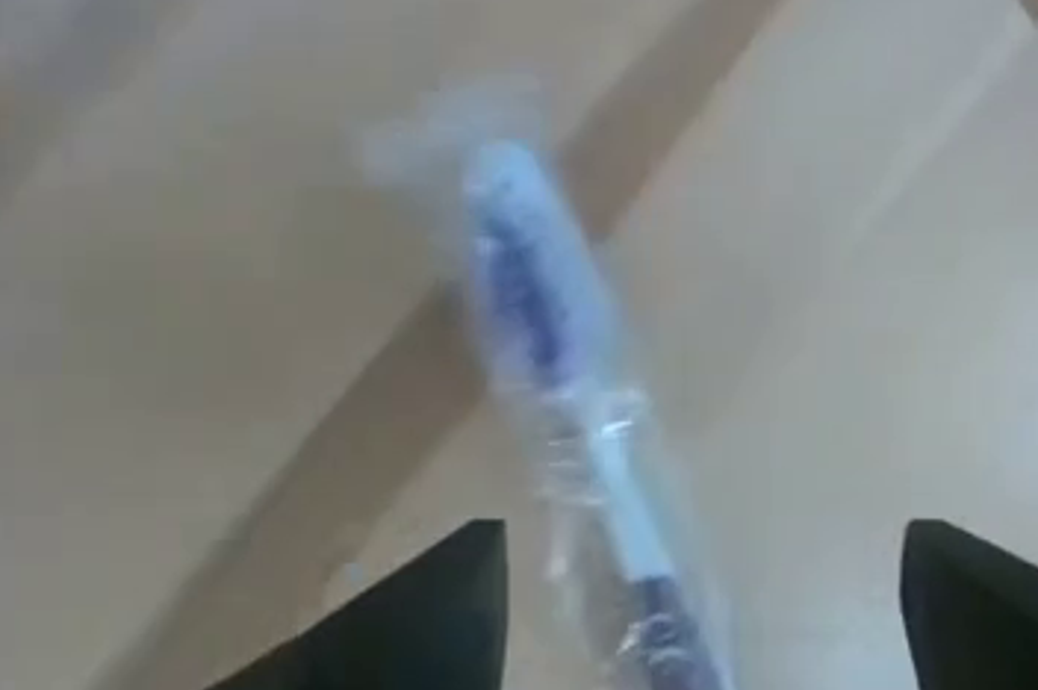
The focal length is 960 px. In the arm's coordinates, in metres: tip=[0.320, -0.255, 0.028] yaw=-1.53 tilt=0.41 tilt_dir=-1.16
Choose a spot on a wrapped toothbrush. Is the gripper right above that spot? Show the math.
Wrapped toothbrush: at (585, 488)
Where the gripper would land: (609, 476)
Offset right in the picture ≈ -0.004 m
Offset up in the picture ≈ -0.001 m
Picture right, in the arm's axes = (cos(yaw), sin(yaw)) = (cos(-1.53), sin(-1.53)) = (0.041, -0.999)
Picture up, in the arm's axes = (-sin(yaw), cos(yaw)) = (0.999, 0.041)
Move = offset right * picture right + offset up * picture up = -0.004 * (0.041, -0.999) + (-0.001) * (0.999, 0.041) = (-0.001, 0.004) m
Goal = tip + move = (0.320, -0.255) + (-0.001, 0.004) = (0.319, -0.251) m
Distance to move = sqrt((-0.001)^2 + 0.004^2) = 0.004 m
Lined up (within 0.02 m)? 0.004 < 0.02, so yes
